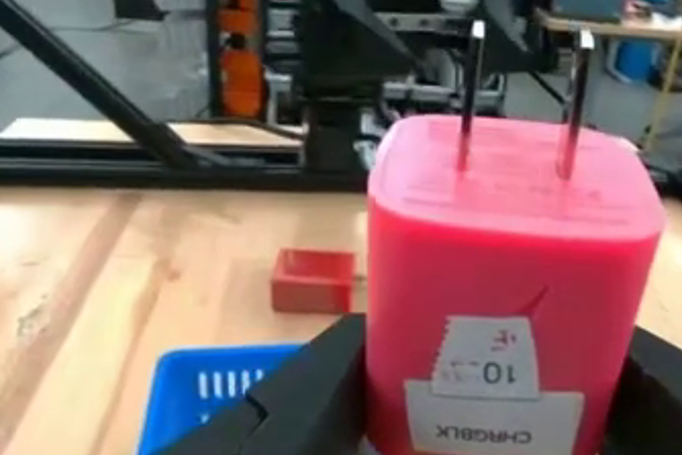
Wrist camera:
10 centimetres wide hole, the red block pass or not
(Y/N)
Y
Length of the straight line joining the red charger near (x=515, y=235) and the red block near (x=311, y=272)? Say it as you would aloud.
thirty-nine centimetres
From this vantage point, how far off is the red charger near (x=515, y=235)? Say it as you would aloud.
seven centimetres
